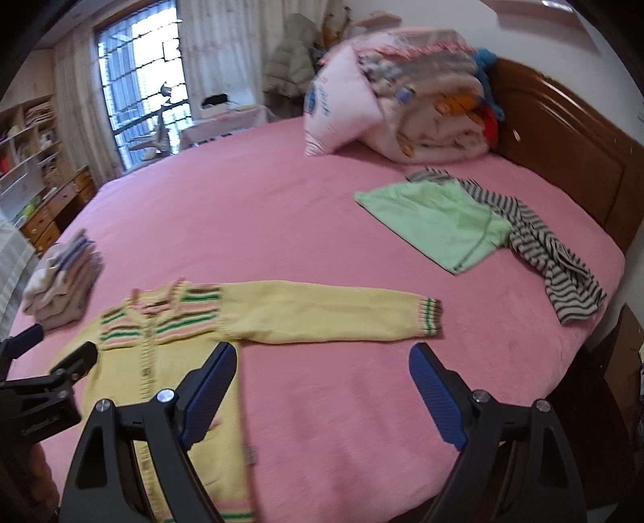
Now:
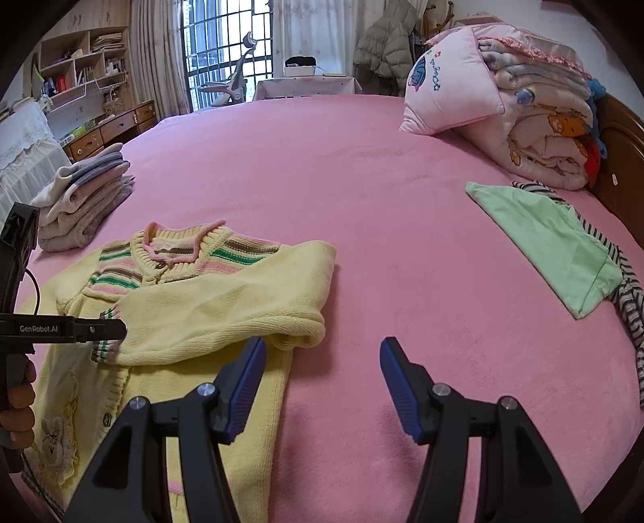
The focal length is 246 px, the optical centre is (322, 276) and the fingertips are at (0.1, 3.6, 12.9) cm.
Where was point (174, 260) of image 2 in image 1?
[158, 310]
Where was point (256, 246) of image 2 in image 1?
[207, 288]
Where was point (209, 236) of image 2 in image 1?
[176, 289]
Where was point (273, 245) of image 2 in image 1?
[217, 285]
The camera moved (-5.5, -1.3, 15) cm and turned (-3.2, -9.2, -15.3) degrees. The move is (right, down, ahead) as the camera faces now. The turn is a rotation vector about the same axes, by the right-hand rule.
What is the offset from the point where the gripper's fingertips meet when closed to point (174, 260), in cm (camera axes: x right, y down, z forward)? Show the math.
In image 1: (158, 310)
Lens distortion: too large to triangulate
Depth ≈ 24.6 cm
Right of the camera ≈ -17.0 cm
Down from the camera ≈ -1.8 cm
Offset = (right, down, depth) - fingertips = (-17.0, -1.8, 24.6) - (0.1, 3.6, 12.9) = (-17.1, -5.4, 11.7) cm
Is that point where the fingertips would close? no
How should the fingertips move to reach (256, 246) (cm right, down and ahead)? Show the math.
In image 1: (207, 288)
Lens distortion: small
Without the rotation = (207, 288) rotated by (3.2, 9.2, 15.3) degrees = (254, 250)
Shift in y = 250 - 246 = 4 px, too small to triangulate
Depth ≈ 24.9 cm
Right of the camera ≈ -6.9 cm
Down from the camera ≈ -3.2 cm
Offset = (right, down, depth) - fingertips = (-6.9, -3.2, 24.9) - (0.1, 3.6, 12.9) = (-7.0, -6.8, 12.0) cm
Is that point where the fingertips would close? no
